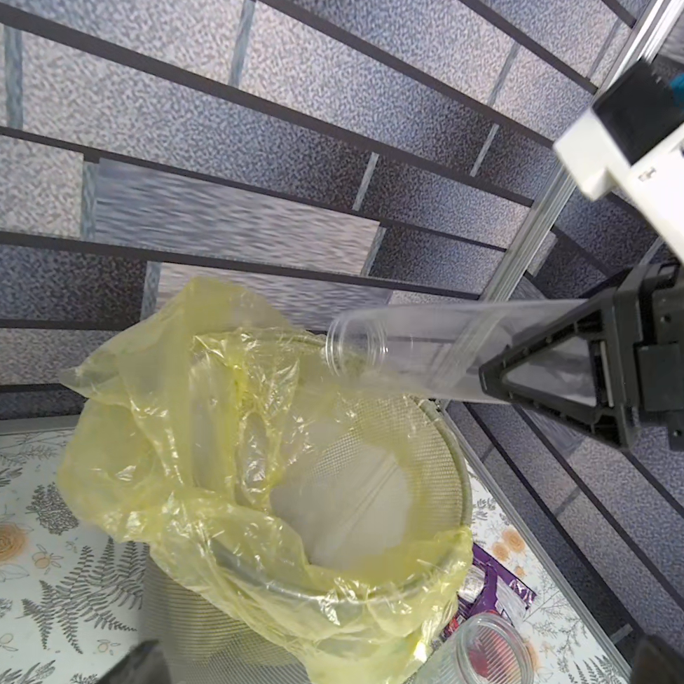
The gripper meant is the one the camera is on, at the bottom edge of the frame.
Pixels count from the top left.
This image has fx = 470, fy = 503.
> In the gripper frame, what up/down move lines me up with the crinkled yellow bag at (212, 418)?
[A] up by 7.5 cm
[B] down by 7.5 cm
B
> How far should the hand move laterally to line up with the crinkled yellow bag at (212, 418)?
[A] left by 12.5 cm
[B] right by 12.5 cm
A
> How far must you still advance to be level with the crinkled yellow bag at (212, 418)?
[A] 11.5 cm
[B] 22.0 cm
B
